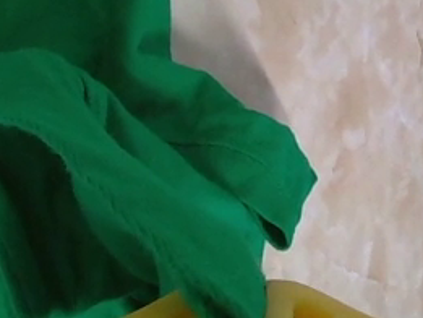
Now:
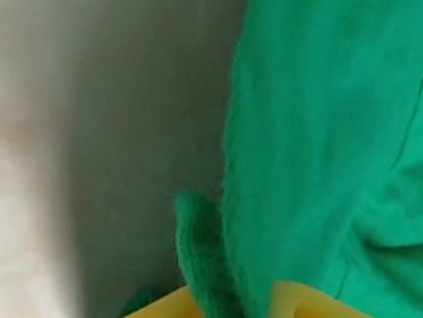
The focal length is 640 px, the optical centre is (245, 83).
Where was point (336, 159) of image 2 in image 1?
out of view
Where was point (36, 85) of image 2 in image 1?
out of view
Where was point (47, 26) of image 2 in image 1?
out of view
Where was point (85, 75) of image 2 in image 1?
out of view
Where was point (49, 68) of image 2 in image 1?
out of view
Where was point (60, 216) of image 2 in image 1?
out of view
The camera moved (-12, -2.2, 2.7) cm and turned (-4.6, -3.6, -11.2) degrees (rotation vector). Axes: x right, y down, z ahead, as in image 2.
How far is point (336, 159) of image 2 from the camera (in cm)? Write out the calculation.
Match in image 1: out of view, so can't triangulate
Depth by eye ≈ 21.7 cm
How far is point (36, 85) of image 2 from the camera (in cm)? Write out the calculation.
Match in image 1: out of view, so can't triangulate
Depth by eye ≈ 15.2 cm
